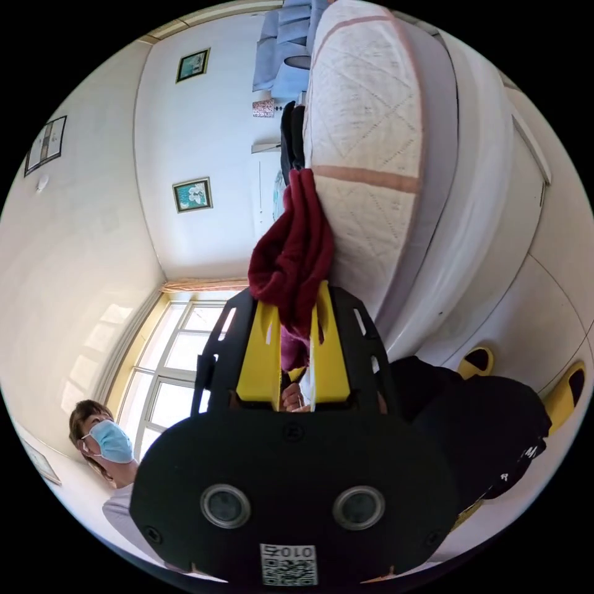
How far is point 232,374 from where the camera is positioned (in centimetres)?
6.5

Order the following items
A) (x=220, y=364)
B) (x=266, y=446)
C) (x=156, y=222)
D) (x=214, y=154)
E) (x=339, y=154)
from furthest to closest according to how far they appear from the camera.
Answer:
(x=156, y=222) > (x=214, y=154) > (x=339, y=154) > (x=220, y=364) > (x=266, y=446)

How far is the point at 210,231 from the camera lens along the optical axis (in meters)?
2.043

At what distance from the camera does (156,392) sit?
4.947 feet

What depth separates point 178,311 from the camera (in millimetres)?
2484

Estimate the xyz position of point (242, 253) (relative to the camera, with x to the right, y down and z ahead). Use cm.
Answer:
(-75.0, -67.5, 230.7)

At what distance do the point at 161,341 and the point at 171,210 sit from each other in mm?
1856

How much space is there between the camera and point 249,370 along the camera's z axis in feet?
0.222

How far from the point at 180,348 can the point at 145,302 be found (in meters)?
0.958

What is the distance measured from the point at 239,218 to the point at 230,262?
2.231 feet

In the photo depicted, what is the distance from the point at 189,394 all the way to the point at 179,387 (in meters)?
0.167

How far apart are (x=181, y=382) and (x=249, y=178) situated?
8.174ft

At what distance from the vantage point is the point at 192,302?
2565 mm

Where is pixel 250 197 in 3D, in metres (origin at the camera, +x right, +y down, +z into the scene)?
(-0.536, -1.234, 1.790)

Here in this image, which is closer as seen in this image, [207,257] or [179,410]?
[179,410]

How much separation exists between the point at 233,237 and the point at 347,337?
7.854 feet

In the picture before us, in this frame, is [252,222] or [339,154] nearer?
[339,154]

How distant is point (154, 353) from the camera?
1.894 m

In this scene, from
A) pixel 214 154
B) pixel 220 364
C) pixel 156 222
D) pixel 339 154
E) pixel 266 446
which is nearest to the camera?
pixel 266 446

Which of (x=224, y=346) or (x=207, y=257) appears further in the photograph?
(x=207, y=257)

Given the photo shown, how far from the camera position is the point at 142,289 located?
195.3cm

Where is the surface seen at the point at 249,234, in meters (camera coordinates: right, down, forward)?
(-0.611, -0.881, 2.121)

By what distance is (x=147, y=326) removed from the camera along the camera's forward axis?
6.610ft
